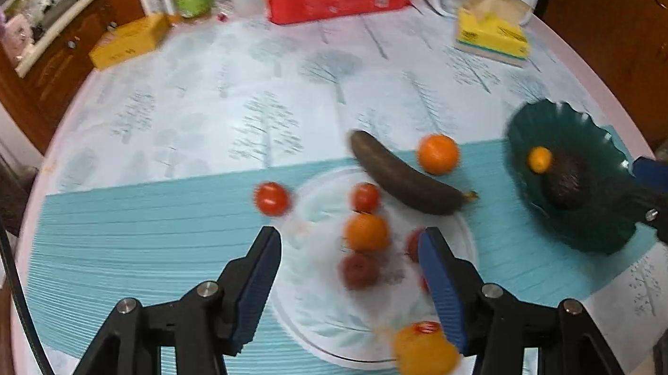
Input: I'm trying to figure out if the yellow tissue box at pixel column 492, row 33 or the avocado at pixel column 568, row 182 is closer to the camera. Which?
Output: the avocado
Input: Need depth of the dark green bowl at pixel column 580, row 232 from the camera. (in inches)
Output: roughly 9.8in
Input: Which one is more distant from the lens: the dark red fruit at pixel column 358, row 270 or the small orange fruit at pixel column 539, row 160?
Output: the small orange fruit
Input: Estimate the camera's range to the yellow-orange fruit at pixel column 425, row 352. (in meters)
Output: roughly 0.169m
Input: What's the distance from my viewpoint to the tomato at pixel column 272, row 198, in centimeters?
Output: roughly 26.6cm
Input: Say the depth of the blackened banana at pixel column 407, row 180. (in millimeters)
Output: roughly 272mm
